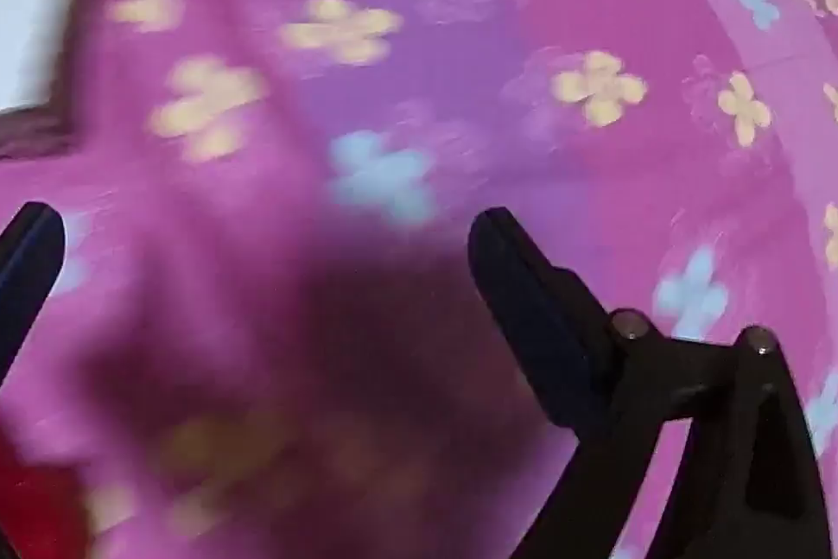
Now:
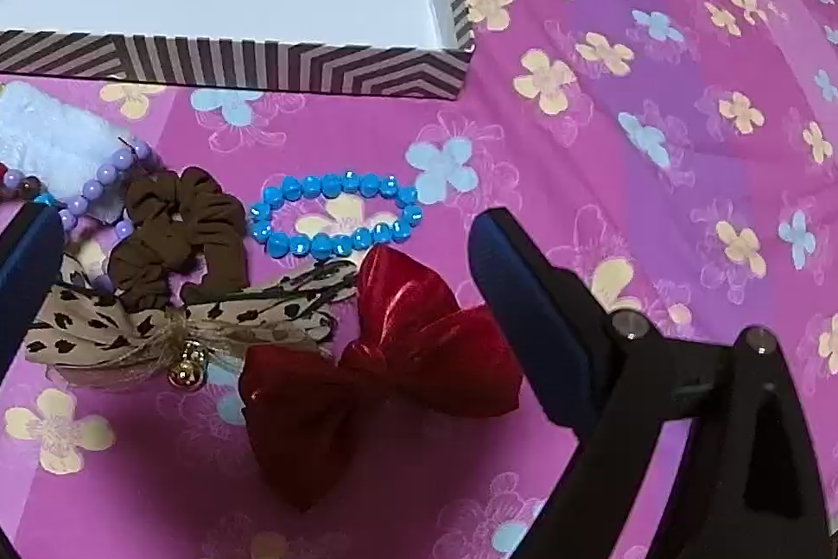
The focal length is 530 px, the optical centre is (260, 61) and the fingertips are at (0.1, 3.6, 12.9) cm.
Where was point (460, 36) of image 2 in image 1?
[45, 79]
